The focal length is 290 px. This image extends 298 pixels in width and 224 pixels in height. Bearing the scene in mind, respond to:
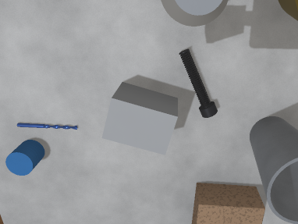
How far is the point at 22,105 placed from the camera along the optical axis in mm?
349

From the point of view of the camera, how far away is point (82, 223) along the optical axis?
404 millimetres

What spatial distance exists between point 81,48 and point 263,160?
218 mm

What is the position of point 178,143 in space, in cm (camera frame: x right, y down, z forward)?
(3.6, 3.8, 34.9)

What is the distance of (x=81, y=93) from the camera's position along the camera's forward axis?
33.7 centimetres

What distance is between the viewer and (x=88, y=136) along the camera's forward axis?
356mm

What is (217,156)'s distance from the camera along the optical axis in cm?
35.0

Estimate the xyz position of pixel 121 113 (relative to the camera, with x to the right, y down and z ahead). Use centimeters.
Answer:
(-2.6, 0.2, 27.9)

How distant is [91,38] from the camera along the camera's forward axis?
0.314 m

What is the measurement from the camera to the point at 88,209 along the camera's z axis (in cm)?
39.5

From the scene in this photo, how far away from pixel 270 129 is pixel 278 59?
0.077m

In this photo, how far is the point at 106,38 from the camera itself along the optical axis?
0.313 metres
